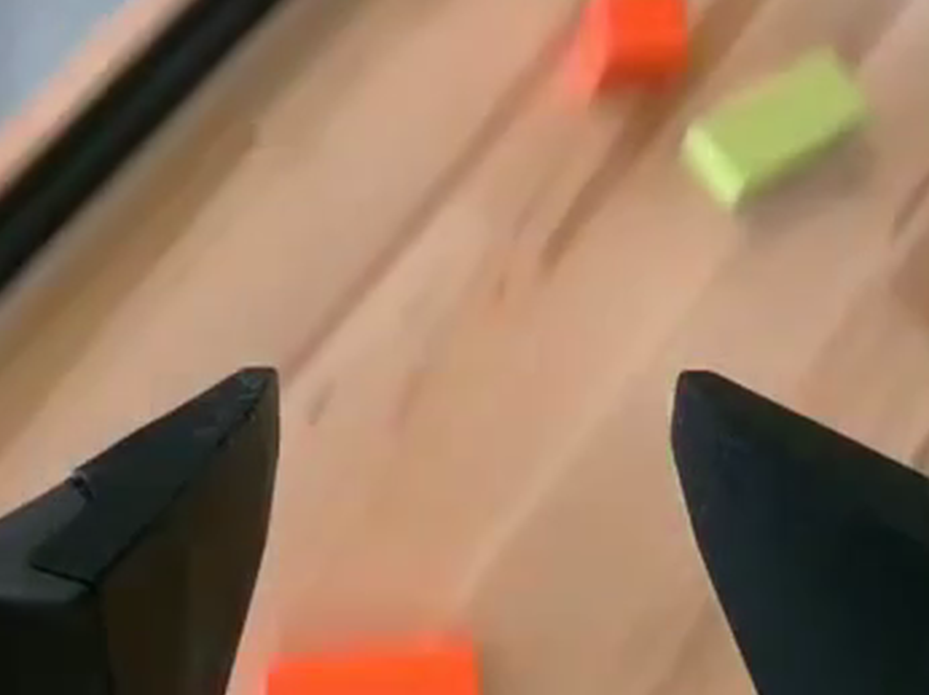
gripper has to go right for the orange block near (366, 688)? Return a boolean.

False

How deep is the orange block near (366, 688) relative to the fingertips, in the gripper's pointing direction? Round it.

Roughly 9 centimetres.

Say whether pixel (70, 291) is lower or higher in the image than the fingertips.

Higher.

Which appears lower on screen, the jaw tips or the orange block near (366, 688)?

The orange block near (366, 688).

